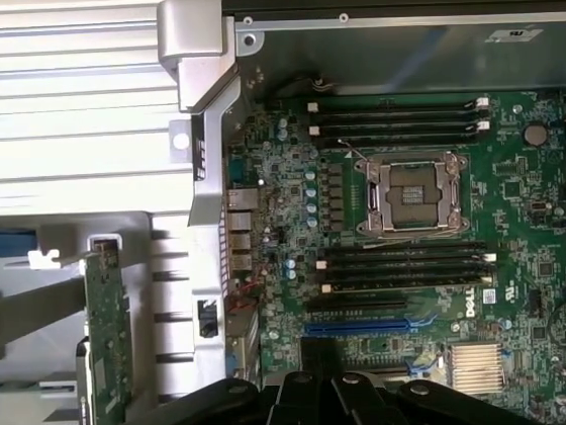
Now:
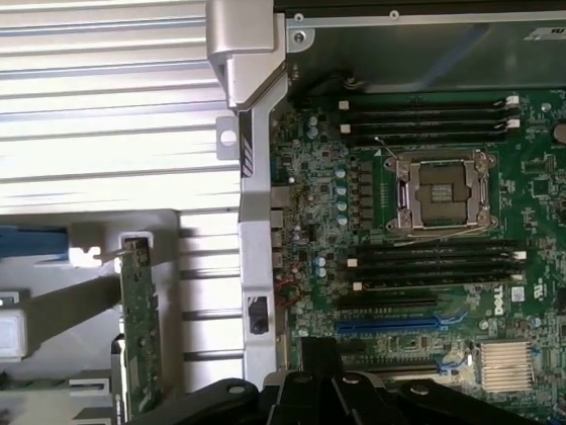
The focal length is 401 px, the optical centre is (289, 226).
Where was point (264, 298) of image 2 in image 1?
[214, 301]
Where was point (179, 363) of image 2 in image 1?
[151, 365]
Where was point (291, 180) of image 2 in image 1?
[260, 182]
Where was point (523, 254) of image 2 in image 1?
[493, 256]
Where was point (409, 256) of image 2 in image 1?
[380, 258]
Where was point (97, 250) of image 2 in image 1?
[56, 253]
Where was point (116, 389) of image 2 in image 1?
[82, 391]
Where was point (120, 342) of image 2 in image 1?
[86, 344]
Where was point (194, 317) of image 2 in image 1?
[166, 318]
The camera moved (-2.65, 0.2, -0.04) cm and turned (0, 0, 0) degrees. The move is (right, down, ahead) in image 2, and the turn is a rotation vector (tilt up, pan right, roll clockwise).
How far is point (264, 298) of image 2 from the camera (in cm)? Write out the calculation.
In image 1: (214, 301)
Lens distortion: small
Corrected for the turn = (214, 301) rotated by (0, 0, 0) degrees = (214, 301)
Disparity in x = 214 - 264 = -50 px
Pixels from centre = 214 - 289 = -75 px
Depth = (focal length × move right - pixels from centre × move ahead) / disparity = (401 × (-2.65) - (-75) × (-0.04)) / (-50) = (-1062.65 - 3) / (-50) = -1065.65 / (-50) = 21.3 cm
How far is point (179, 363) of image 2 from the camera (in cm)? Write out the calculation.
In image 1: (151, 365)
Lens distortion: small
Corrected for the turn = (151, 365) rotated by (0, 0, 0) degrees = (151, 365)
Disparity in x = 151 - 179 = -28 px
Pixels from centre = 151 - 289 = -138 px
Depth = (focal length × move right - pixels from centre × move ahead) / disparity = (401 × (-2.65) - (-138) × (-0.04)) / (-28) = (-1062.65 - 5.52) / (-28) = -1068.17 / (-28) = 38.1 cm
